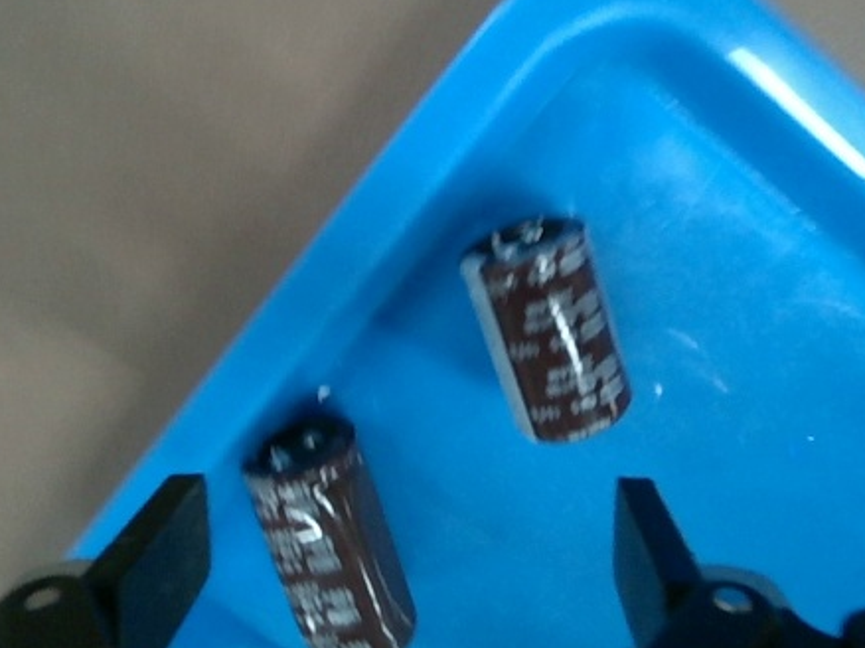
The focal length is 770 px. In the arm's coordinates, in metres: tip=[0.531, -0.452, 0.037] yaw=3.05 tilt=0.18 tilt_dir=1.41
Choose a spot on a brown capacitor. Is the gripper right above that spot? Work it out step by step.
Brown capacitor: at (309, 483)
Going straight down, the gripper lands at: (421, 426)
Gap right in the picture: about -0.025 m
Gap up in the picture: about 0.000 m
Picture right, in the arm's axes = (cos(yaw), sin(yaw)) = (cos(3.05), sin(3.05)) = (-0.996, 0.091)
Picture up, in the arm's axes = (-sin(yaw), cos(yaw)) = (-0.091, -0.996)
Move = gap right * picture right + gap up * picture up = -0.025 * (-0.996, 0.091) + 0.000 * (-0.091, -0.996) = (0.025, -0.002) m
New position = tip + move = (0.531, -0.452) + (0.025, -0.002) = (0.556, -0.454) m
Distance to move = sqrt(0.025^2 + (-0.002)^2) = 0.025 m
Lined up (within 0.02 m)? 0.025 >= 0.02, so no
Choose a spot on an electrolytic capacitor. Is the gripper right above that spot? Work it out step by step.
Electrolytic capacitor: at (528, 275)
Going straight down, the gripper lands at: (421, 426)
Gap right in the picture: about 0.025 m
Gap up in the picture: about 0.053 m
Picture right, in the arm's axes = (cos(yaw), sin(yaw)) = (cos(3.05), sin(3.05)) = (-0.996, 0.091)
Picture up, in the arm's axes = (-sin(yaw), cos(yaw)) = (-0.091, -0.996)
Move = gap right * picture right + gap up * picture up = 0.025 * (-0.996, 0.091) + 0.053 * (-0.091, -0.996) = (-0.030, -0.051) m
New position = tip + move = (0.531, -0.452) + (-0.030, -0.051) = (0.501, -0.503) m
Distance to move = sqrt((-0.030)^2 + (-0.051)^2) = 0.059 m
Lined up (within 0.02 m)? 0.059 >= 0.02, so no
